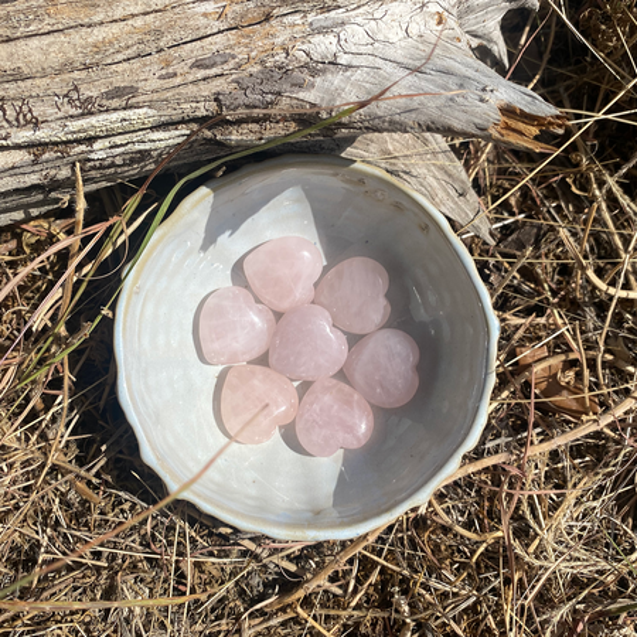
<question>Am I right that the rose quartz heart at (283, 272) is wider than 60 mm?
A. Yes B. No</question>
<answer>B</answer>
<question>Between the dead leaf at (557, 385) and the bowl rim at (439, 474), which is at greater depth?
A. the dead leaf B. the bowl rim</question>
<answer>A</answer>
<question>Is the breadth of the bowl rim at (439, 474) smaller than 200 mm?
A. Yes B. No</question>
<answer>A</answer>
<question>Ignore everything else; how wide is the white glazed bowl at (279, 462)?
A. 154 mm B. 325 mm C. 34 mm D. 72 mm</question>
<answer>A</answer>
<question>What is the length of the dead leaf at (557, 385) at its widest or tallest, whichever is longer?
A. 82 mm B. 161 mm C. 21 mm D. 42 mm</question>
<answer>D</answer>
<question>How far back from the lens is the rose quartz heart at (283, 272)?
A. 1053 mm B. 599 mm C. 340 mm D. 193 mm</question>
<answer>C</answer>
